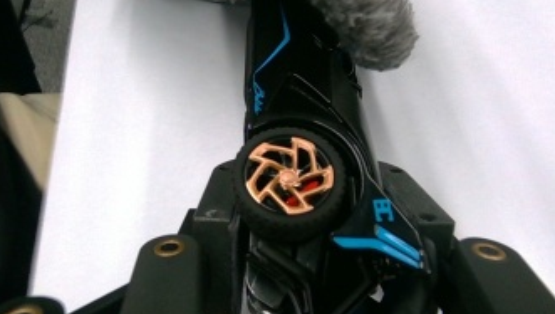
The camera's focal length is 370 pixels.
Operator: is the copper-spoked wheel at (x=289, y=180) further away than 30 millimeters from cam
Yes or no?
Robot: Yes.
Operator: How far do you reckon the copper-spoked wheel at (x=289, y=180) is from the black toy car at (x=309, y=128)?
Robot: Straight line: 18 millimeters.
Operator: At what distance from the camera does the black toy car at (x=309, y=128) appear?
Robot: It's about 89 millimeters away.
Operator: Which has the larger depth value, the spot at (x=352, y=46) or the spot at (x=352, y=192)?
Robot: The farther one is the spot at (x=352, y=46).
